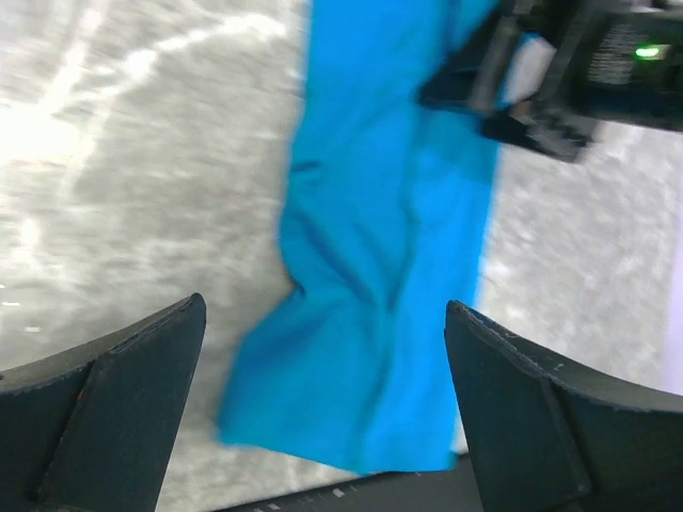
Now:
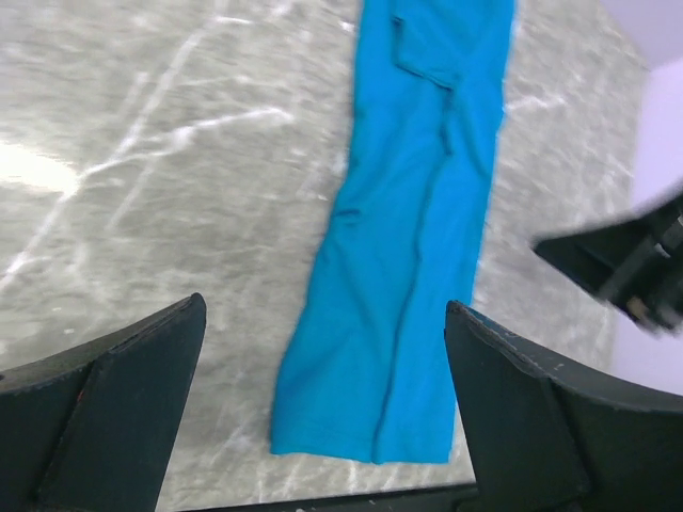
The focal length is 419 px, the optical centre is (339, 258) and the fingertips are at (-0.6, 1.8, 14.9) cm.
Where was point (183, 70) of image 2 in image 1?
out of view
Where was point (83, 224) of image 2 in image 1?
[26, 193]
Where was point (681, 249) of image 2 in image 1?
out of view
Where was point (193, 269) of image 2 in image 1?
[180, 236]
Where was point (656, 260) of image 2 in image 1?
out of view
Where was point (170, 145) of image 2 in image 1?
[126, 78]
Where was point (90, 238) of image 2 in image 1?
[38, 211]
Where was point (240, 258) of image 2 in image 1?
[237, 217]
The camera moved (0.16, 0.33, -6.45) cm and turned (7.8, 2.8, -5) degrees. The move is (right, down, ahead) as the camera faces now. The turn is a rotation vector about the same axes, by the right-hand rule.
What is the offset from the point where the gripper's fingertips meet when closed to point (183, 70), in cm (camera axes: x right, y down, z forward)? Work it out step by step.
Match in image 1: out of view, so can't triangulate
Depth ≈ 29.4 cm
Right of the camera ≈ -11.1 cm
Down from the camera ≈ -13.3 cm
Offset = (right, down, depth) − fingertips = (-11.1, -13.3, 29.4) − (-0.6, 1.8, 14.9) = (-10.5, -15.1, 14.5) cm
Would the fingertips close on that exact spot? no
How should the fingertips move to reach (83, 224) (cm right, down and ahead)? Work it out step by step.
Match in image 1: (26, 193)
Lens distortion: small
Without the rotation = (26, 193) rotated by (-7.8, -2.8, 5) degrees = (3, 221)
Disparity in x = 3 − 83 = -80 px
Pixels from centre = 3 − 339 = -336 px
Depth = (focal length × move right − pixels from centre × move ahead) ÷ disparity = (419 × 0.16 − (-336) × (-6.45)) ÷ (-80) = (67.04 − 2167.2) ÷ (-80) = -2100.16 ÷ (-80) = 26.3 cm
Right of the camera ≈ -16.3 cm
Down from the camera ≈ -2.2 cm
Offset = (right, down, depth) − fingertips = (-16.3, -2.2, 26.3) − (-0.6, 1.8, 14.9) = (-15.7, -4.0, 11.4) cm
Would the fingertips close on that exact spot? no
